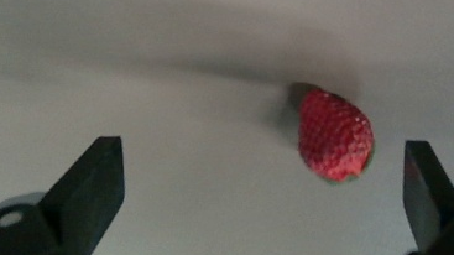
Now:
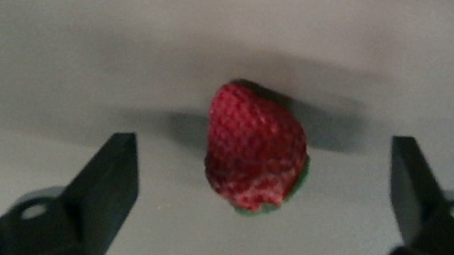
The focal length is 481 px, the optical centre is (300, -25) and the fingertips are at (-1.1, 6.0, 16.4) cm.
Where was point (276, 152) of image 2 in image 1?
[355, 138]
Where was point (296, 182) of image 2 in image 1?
[368, 158]
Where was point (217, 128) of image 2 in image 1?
[310, 123]
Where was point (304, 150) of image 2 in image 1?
[372, 135]
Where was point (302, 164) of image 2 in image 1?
[371, 145]
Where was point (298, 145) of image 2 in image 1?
[368, 132]
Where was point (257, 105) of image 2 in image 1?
[338, 104]
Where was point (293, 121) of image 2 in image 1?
[363, 115]
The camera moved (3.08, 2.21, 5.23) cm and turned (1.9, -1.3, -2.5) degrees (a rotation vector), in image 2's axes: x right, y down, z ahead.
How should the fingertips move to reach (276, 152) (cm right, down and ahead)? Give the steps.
Same point in image 1: (355, 138)
Lens distortion: small
With the camera's turn undone = (355, 138) rotated by (-1.9, 1.3, 2.5) degrees = (359, 159)
Disparity in x = 359 − 276 = 83 px
Pixels from centre = 359 − 300 = 59 px
Depth = (focal length × move right − pixels from centre × move ahead) ÷ disparity = (481 × 3.08 − 59 × 5.23) ÷ 83 = (1481.48 − 308.57) ÷ 83 = 1172.91 ÷ 83 = 14.1 cm
Right of the camera = (x − centre x) × depth ÷ focal length = (276 − 300) × 14.1 ÷ 481 = -0.7 cm
Down from the camera = (y − centre y) × depth ÷ focal length = (152 − (-25)) × 14.1 ÷ 481 = 5.2 cm
From the fingertips = (right, down, depth) − fingertips = (-0.7, 5.2, 14.1) − (-1.1, 6.0, 16.4) = (0.4, -0.8, -2.3) cm
Between the fingers? maybe
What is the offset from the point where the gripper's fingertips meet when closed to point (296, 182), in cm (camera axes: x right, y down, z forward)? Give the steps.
Same point in image 1: (368, 158)
Lens distortion: small
With the camera's turn undone = (368, 158) rotated by (-1.9, 1.3, 2.5) degrees = (372, 180)
Disparity in x = 372 − 296 = 76 px
Pixels from centre = 372 − 300 = 72 px
Depth = (focal length × move right − pixels from centre × move ahead) ÷ disparity = (481 × 3.08 − 72 × 5.23) ÷ 76 = (1481.48 − 376.56) ÷ 76 = 1104.92 ÷ 76 = 14.5 cm
Right of the camera = (x − centre x) × depth ÷ focal length = (296 − 300) × 14.5 ÷ 481 = -0.1 cm
Down from the camera = (y − centre y) × depth ÷ focal length = (182 − (-25)) × 14.5 ÷ 481 = 6.2 cm
From the fingertips = (right, down, depth) − fingertips = (-0.1, 6.2, 14.5) − (-1.1, 6.0, 16.4) = (1.0, 0.2, -1.9) cm
Between the fingers? yes
